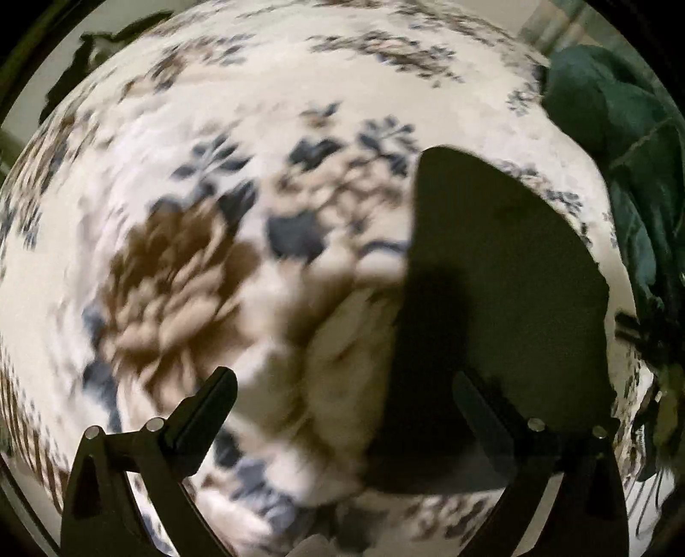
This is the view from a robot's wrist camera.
### What's the depth to the dark flat garment at pixel 505,274? (in cm)
About 19.9 cm

### closer to camera: the spot at pixel 288,162 or the spot at pixel 407,133?
The spot at pixel 288,162

### Please verify whether the lens is less than 8 cm from the white bedsheet at pixel 240,112.
No

### Pick the farther one: the spot at pixel 367,453 or the spot at pixel 441,222.
The spot at pixel 441,222

